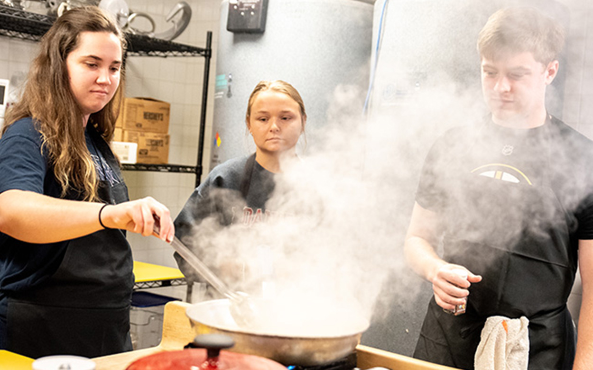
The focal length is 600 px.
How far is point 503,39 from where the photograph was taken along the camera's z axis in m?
1.52

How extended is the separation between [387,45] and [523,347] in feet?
4.06

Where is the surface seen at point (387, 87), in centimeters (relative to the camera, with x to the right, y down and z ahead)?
(34, -36, 222)

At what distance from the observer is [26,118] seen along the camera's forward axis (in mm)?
1471

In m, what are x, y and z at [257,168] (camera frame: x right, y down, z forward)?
(-0.13, -0.05, 1.94)

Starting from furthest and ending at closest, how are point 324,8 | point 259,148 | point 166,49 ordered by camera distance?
1. point 166,49
2. point 324,8
3. point 259,148

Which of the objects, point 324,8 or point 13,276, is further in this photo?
point 324,8

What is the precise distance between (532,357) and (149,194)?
8.87 ft

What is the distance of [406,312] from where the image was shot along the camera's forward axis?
2150 millimetres

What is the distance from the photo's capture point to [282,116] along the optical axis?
1.92 m

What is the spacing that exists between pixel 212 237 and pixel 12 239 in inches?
25.3

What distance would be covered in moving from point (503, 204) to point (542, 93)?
11.8 inches

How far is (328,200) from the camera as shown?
2.05m

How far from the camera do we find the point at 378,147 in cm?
222

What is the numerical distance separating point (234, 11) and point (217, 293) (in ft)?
4.08

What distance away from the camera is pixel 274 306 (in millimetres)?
1242

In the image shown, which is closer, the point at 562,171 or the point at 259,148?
the point at 562,171

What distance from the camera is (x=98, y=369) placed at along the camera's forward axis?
1079 mm

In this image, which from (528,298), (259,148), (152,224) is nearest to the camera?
(152,224)

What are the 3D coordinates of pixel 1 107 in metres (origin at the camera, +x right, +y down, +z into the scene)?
(-1.25, -0.33, 2.55)

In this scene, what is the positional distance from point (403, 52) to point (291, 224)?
0.78 m

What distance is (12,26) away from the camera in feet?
9.39

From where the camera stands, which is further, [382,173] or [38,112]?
[382,173]
